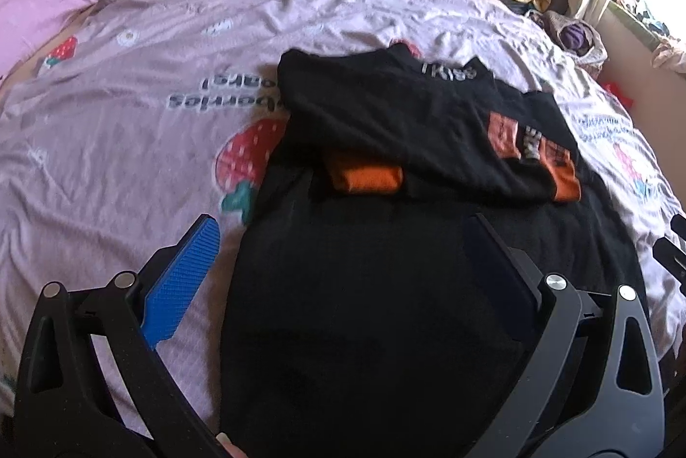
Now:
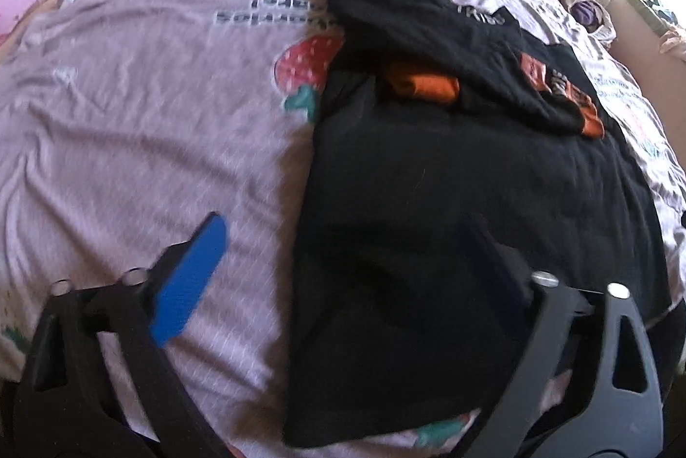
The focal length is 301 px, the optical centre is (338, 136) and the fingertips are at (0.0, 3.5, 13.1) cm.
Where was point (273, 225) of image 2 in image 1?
[203, 326]
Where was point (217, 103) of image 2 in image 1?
[162, 201]
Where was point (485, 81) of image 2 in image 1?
[433, 166]
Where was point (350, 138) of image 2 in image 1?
[276, 249]
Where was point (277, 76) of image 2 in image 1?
[218, 172]
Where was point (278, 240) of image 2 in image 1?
[207, 340]
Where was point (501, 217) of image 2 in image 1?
[444, 322]
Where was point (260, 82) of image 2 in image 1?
[201, 178]
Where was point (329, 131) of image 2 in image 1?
[255, 241]
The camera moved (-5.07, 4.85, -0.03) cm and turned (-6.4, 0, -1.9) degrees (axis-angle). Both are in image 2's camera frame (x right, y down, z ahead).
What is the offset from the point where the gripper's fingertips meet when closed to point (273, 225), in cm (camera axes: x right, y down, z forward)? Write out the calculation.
Match in image 1: (203, 326)
Lens distortion: too large to triangulate
Depth by eye ≈ 15.6 cm
Right of the camera ≈ -3.5 cm
Down from the camera ≈ 4.8 cm
From the fingertips = (right, down, depth) − fingertips = (-3.5, 4.8, 15.6) − (0.0, 3.5, 13.1) = (-3.5, 1.3, 2.5) cm
Would the fingertips close on that exact spot? no
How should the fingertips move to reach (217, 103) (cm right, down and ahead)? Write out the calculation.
Match in image 1: (162, 201)
Lens distortion: too large to triangulate
Depth by eye ≈ 21.0 cm
Right of the camera ≈ -9.0 cm
Down from the camera ≈ -2.4 cm
From the fingertips = (right, down, depth) − fingertips = (-9.0, -2.4, 21.0) − (0.0, 3.5, 13.1) = (-9.0, -5.9, 7.9) cm
Would the fingertips close on that exact spot? no
